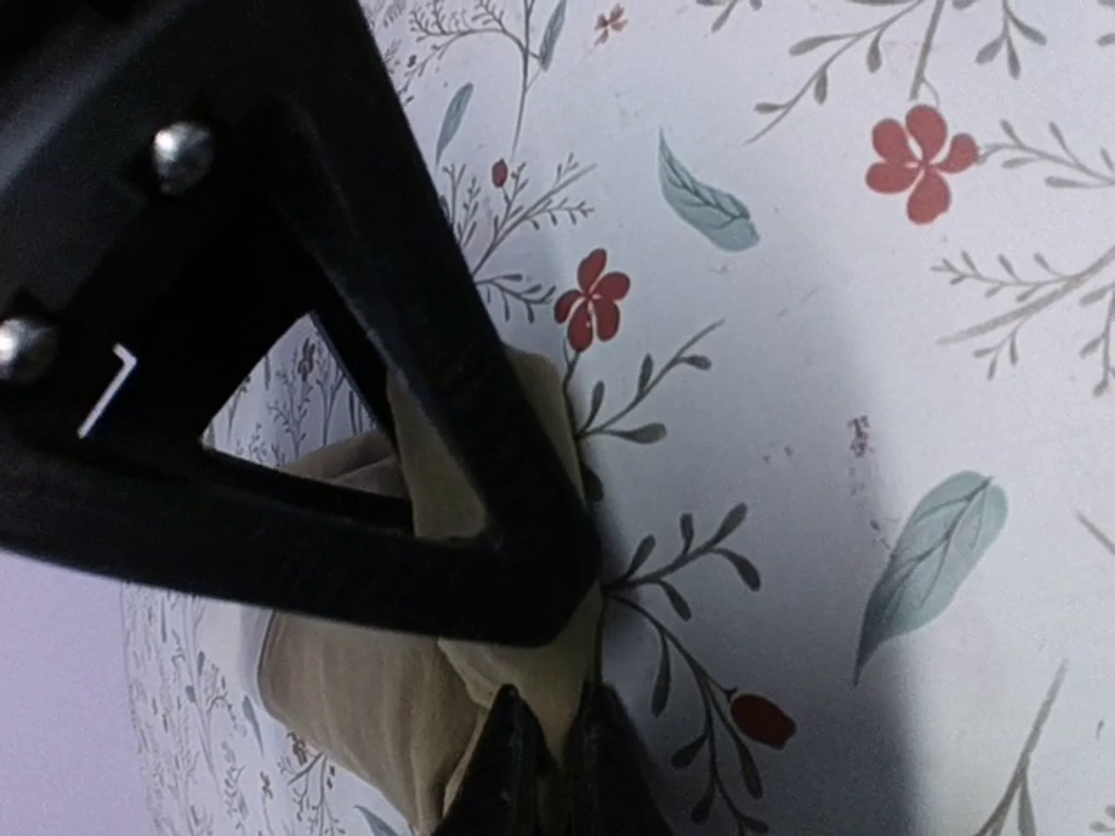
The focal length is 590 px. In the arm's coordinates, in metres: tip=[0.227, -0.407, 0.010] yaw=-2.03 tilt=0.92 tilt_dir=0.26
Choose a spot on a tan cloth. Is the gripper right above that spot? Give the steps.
Tan cloth: at (396, 704)
Spot straight below the gripper: (554, 709)
Gap right in the image ≈ -0.046 m
Gap up in the image ≈ -0.009 m
Image right, in the arm's axes = (cos(yaw), sin(yaw)) = (cos(-2.03), sin(-2.03)) = (-0.443, -0.896)
Image up, in the arm's axes = (-sin(yaw), cos(yaw)) = (0.896, -0.443)
Move = gap right × image right + gap up × image up = -0.046 × (-0.443, -0.896) + (-0.009) × (0.896, -0.443) = (0.012, 0.045) m
Goal = tip + move = (0.227, -0.407) + (0.012, 0.045) = (0.239, -0.362) m
Length of the move = √(0.012² + 0.045²) = 0.047 m
Lined up (within 0.02 m)? 0.047 ≥ 0.02, so no
